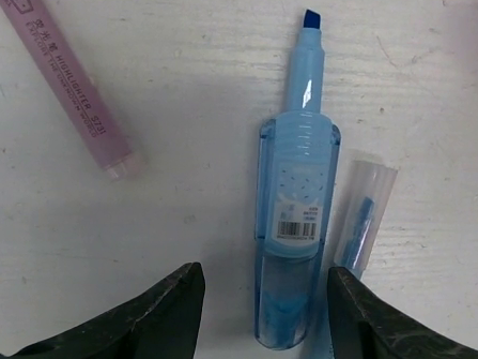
> What is the lateral distance, with direction, from the gripper tips to the pink pen @ [21, 3] (inches)?
Roughly 3 inches left.
> Still short of the pink pen @ [21, 3] after the jaws advance 3.5 inches straight ahead?
No
> How far away along the pointing direction is the blue correction pen @ [299, 140] from the gripper fingertips (inches)?
Looks like 1 inch.
> Gripper aimed at the blue correction pen @ [299, 140], within 0.69 inches?
No
